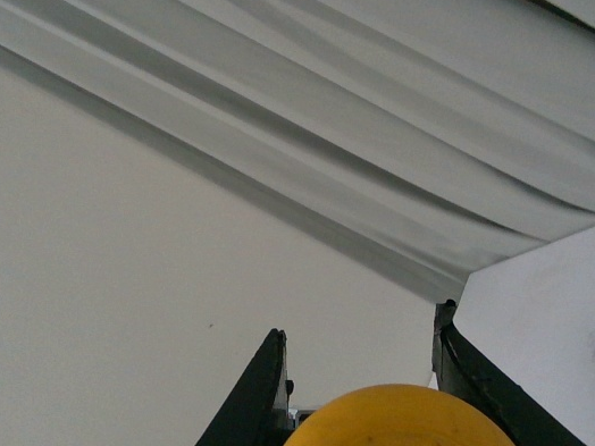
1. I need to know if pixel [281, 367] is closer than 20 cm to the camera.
Yep.
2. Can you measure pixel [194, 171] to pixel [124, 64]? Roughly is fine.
Approx. 23 cm.
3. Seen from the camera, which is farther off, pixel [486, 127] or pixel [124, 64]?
Pixel [124, 64].
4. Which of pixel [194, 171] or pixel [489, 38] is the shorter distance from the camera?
Pixel [489, 38].
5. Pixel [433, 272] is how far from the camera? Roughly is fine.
Approx. 90 cm.
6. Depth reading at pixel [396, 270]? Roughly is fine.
Approx. 89 cm.
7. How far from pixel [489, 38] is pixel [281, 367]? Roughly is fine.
Approx. 39 cm.
